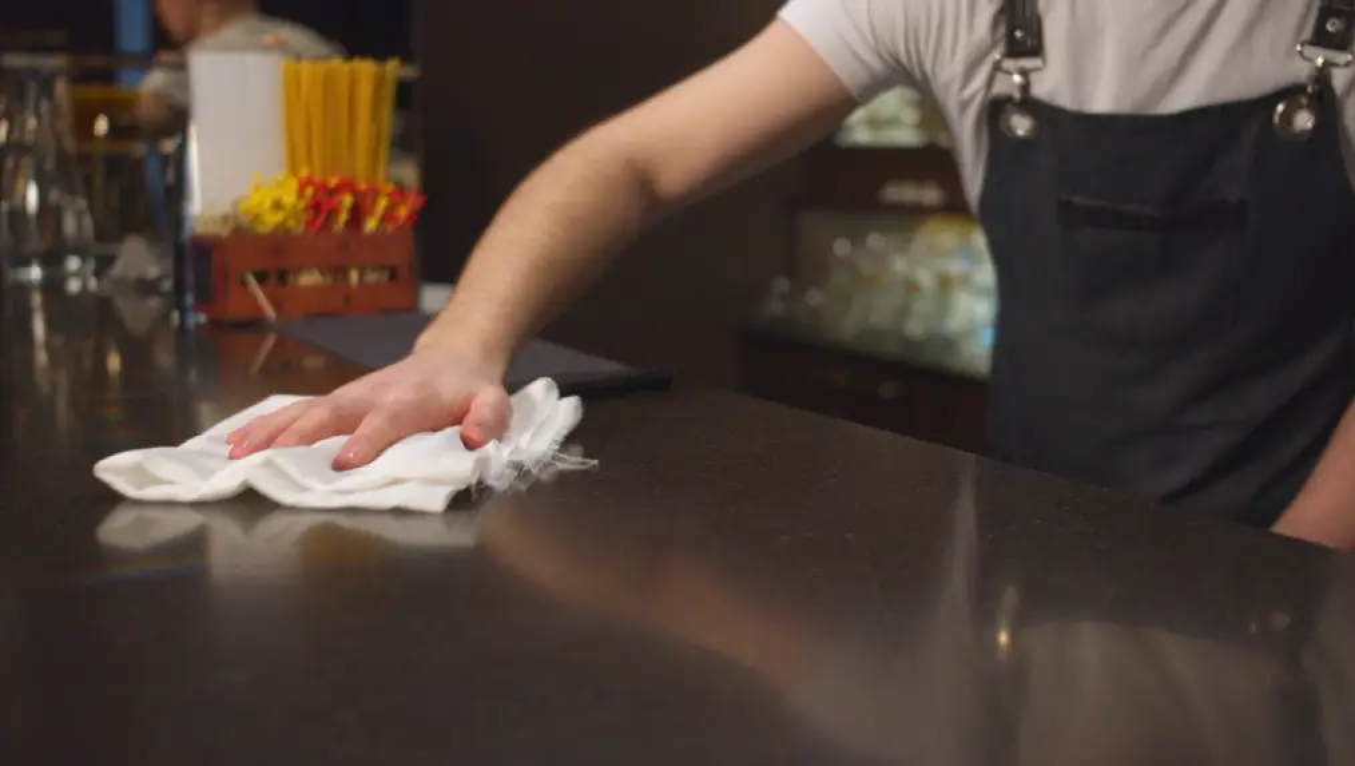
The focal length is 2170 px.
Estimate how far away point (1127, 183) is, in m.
1.726
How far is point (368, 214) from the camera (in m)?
2.049
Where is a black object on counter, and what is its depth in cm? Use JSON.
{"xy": [521, 370], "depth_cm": 164.1}
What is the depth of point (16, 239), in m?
2.401
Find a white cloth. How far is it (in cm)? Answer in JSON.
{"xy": [358, 488], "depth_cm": 129.8}
